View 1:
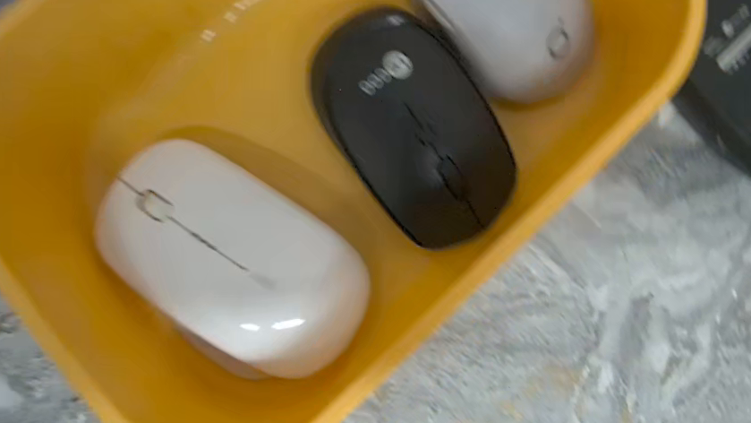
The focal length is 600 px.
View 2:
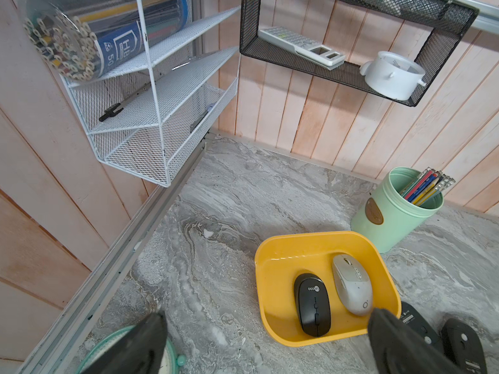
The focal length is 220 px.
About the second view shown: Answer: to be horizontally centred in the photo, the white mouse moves left.
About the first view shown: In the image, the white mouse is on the left.
